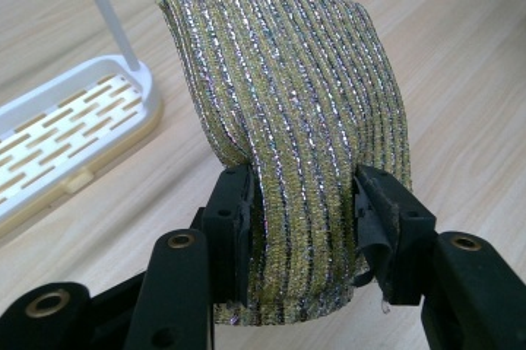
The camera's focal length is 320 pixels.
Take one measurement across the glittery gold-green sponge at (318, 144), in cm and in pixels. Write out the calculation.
Physical size ≈ 6.8 cm
Edges: (222, 162), (406, 128)
Apparent size = √((406 − 222)² + (162 − 128)²) = 187 px
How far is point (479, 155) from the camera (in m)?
0.229
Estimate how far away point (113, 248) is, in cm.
19.4
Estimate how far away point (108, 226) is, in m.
0.200
